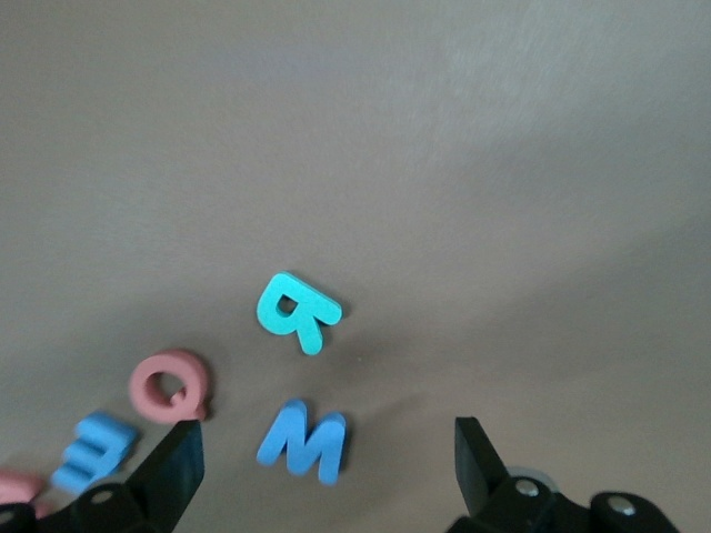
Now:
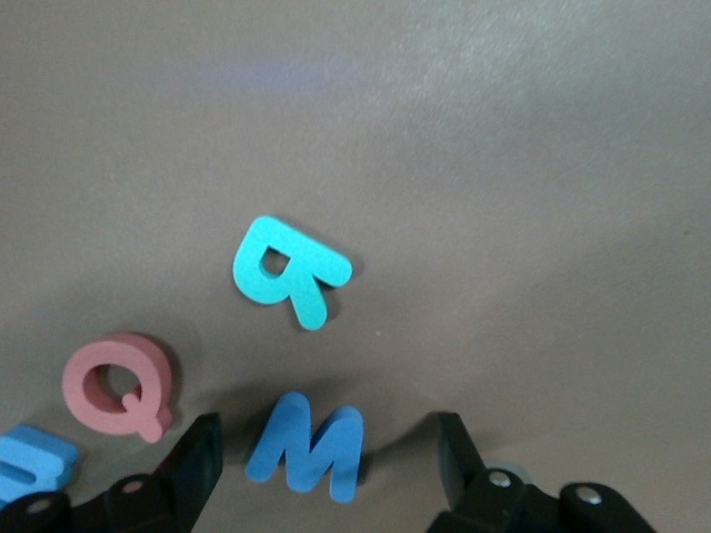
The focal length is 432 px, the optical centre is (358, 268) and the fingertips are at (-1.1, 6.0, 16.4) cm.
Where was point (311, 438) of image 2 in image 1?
[306, 434]
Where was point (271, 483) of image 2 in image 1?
[275, 467]
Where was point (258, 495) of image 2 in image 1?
[265, 476]
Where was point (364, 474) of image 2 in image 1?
[346, 463]
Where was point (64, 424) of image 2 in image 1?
[129, 412]
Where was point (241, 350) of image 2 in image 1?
[260, 365]
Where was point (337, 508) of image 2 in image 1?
[323, 488]
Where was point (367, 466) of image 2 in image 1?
[348, 457]
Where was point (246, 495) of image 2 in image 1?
[256, 475]
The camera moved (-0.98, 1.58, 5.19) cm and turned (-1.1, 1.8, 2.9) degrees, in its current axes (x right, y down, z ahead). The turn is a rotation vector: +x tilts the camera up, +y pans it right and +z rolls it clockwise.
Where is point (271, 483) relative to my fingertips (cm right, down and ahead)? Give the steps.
Same point in image 1: (275, 467)
Lens distortion: small
Without the rotation = (275, 467) rotated by (1.1, -1.8, -2.9) degrees = (272, 462)
Shift in y = 462 - 483 = -21 px
Pixels from centre = 462 - 268 = 194 px
Depth = (focal length * move down - pixels from centre * move ahead) / shift = (432 * 1.58 - 194 * 5.19) / (-21) = (682.56 - 1006.86) / (-21) = -324.3 / (-21) = 15.4 cm
Right of the camera = (x - centre x) * depth / focal length = (271 - 358) * 15.4 / 432 = -3.1 cm
Down from the camera = (y - centre y) * depth / focal length = (483 - 268) * 15.4 / 432 = 7.7 cm
Offset = (right, down, depth) - fingertips = (-3.1, 7.7, 15.4) - (-1.1, 6.0, 16.4) = (-2.0, 1.7, -1.0) cm
Between the fingers? maybe
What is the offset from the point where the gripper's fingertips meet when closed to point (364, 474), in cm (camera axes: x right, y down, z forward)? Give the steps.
Same point in image 1: (346, 463)
Lens distortion: small
Without the rotation = (346, 463) rotated by (1.1, -1.8, -2.9) degrees = (342, 454)
Shift in x = 342 - 364 = -22 px
Pixels from centre = 342 - 358 = -16 px
Depth = (focal length * move right - pixels from centre * move ahead) / shift = (432 * (-0.98) - (-16) * 5.19) / (-22) = (-423.36 - (-83.04)) / (-22) = -340.32 / (-22) = 15.5 cm
Right of the camera = (x - centre x) * depth / focal length = (364 - 358) * 15.5 / 432 = 0.2 cm
Down from the camera = (y - centre y) * depth / focal length = (474 - 268) * 15.5 / 432 = 7.4 cm
Offset = (right, down, depth) - fingertips = (0.2, 7.4, 15.5) - (-1.1, 6.0, 16.4) = (1.3, 1.4, -0.9) cm
Between the fingers? maybe
